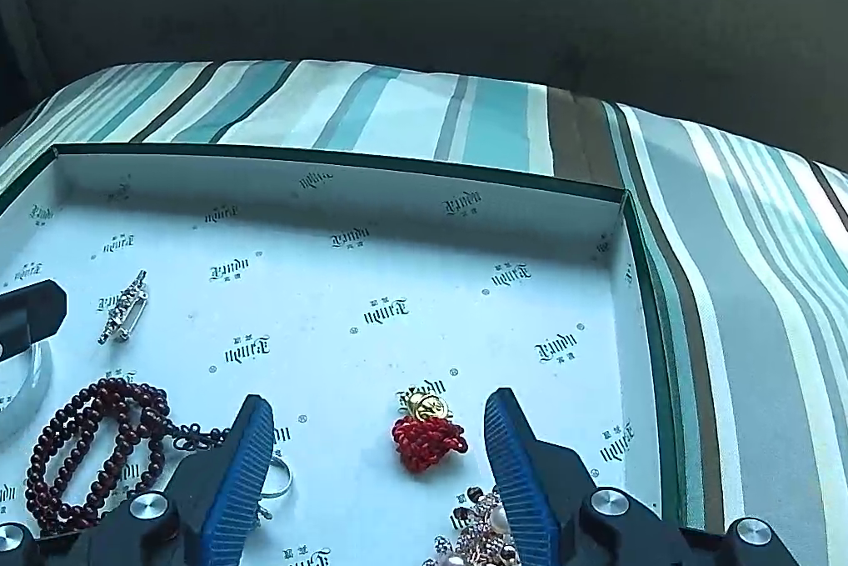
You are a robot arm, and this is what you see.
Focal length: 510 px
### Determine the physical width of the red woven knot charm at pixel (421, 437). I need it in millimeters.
Around 21 millimeters, I'd say.

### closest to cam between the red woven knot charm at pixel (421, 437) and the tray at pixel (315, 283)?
Looks like the red woven knot charm.

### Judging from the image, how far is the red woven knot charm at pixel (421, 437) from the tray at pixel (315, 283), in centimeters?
It comes to 9.2 centimeters.

